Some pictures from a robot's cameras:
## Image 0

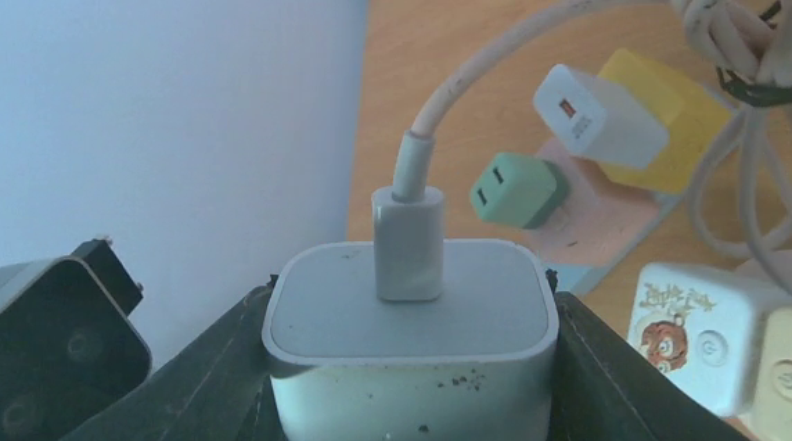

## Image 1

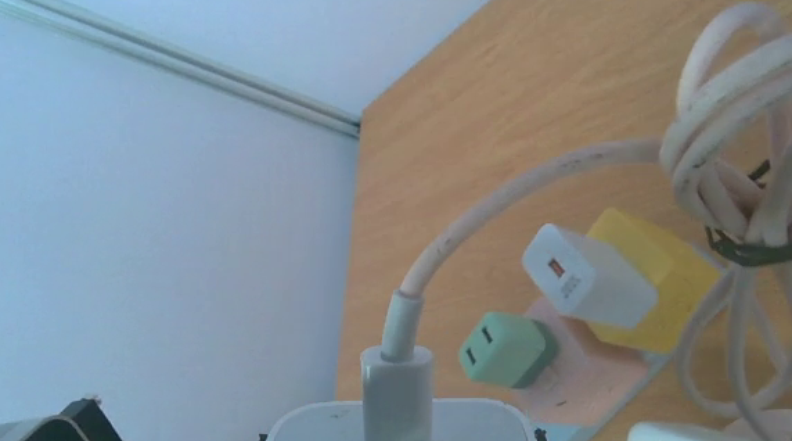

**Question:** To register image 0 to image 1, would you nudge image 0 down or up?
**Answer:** down

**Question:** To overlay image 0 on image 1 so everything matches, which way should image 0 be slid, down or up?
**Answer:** down

